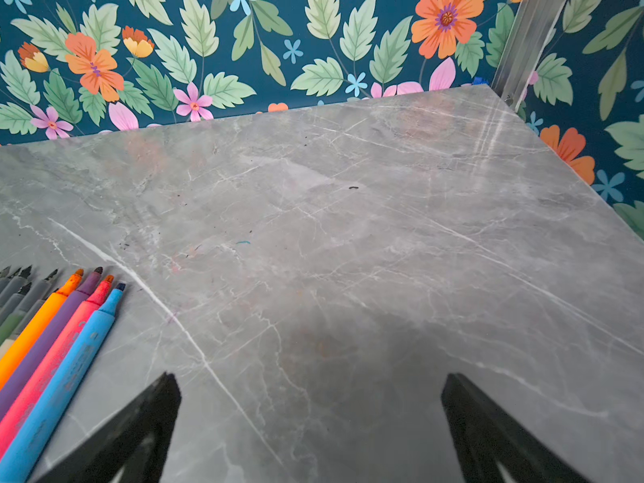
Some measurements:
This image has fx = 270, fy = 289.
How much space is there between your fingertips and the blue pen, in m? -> about 0.192 metres
